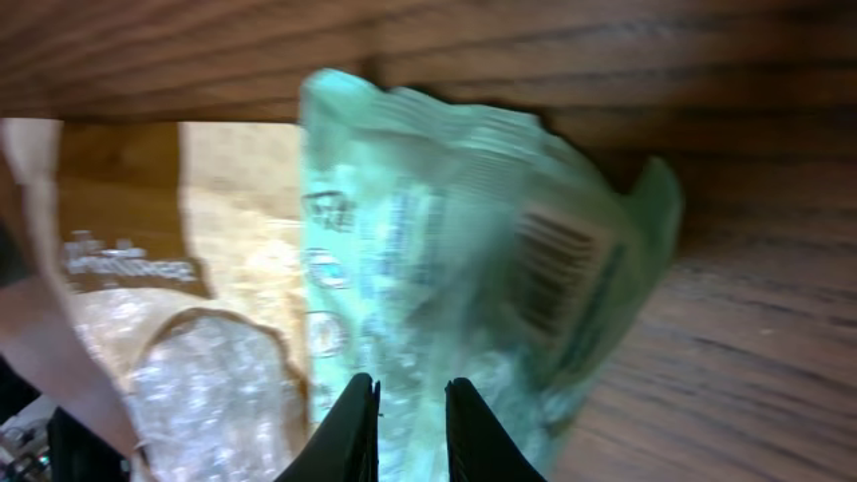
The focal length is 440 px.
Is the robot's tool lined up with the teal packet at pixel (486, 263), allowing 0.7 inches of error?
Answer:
no
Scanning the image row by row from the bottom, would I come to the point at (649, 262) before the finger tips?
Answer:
no
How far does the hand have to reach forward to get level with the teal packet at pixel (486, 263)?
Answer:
10 millimetres
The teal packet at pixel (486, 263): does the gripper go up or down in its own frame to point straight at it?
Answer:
up
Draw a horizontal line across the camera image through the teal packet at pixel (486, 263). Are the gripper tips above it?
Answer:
no
